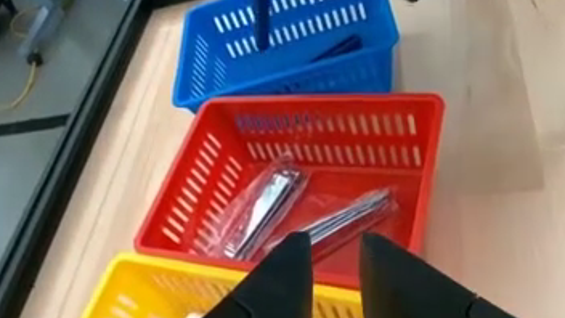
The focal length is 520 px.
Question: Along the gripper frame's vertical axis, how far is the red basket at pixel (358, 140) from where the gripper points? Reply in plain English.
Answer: The up/down offset of the red basket at pixel (358, 140) from the tool axis, in the gripper frame, is 35 millimetres down.

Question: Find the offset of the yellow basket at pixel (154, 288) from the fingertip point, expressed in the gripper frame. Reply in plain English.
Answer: The move that takes the tool tip to the yellow basket at pixel (154, 288), in its own frame, is 86 millimetres to the left, 105 millimetres down and 152 millimetres forward.

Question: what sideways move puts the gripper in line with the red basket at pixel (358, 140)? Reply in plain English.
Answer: Taken left-right from the claw, the red basket at pixel (358, 140) is located 30 millimetres to the right.

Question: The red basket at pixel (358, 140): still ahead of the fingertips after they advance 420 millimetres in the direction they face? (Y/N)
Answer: N

